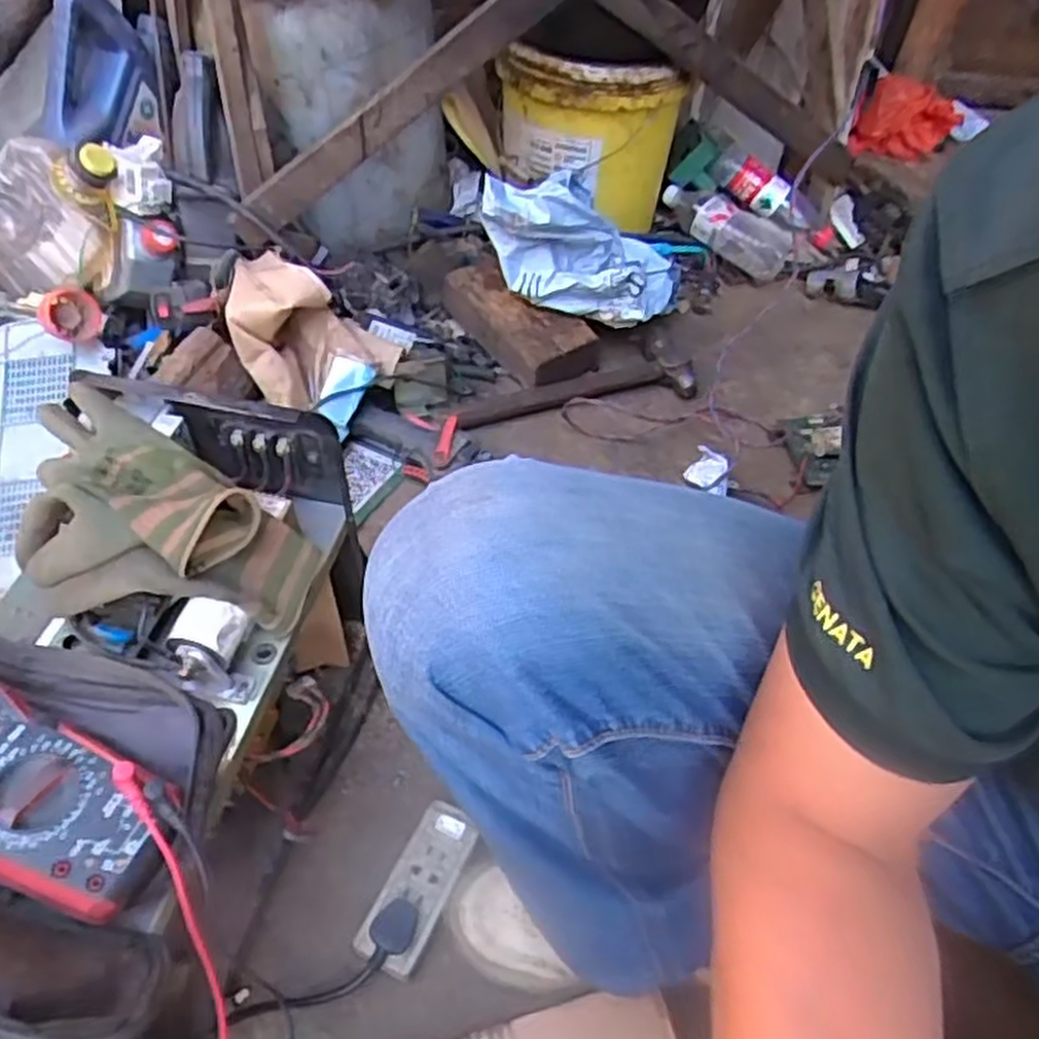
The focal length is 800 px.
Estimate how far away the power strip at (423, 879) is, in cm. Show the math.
Edges: (466, 816), (382, 968)
Real span ≈ 14.4 cm
Span in the image = √((466 - 382)² + (968 - 816)²) = 174 px
Depth = focal length · real span / span in the image = 800 · 14.4 / 174 = 66.2 cm
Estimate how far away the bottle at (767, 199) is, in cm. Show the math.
Edges: (714, 168), (838, 244)
Real span ≈ 23.5 cm
Span in the image = √((838 - 714)² + (244 - 168)²) = 145 px
Depth = focal length · real span / span in the image = 800 · 23.5 / 145 = 129.7 cm
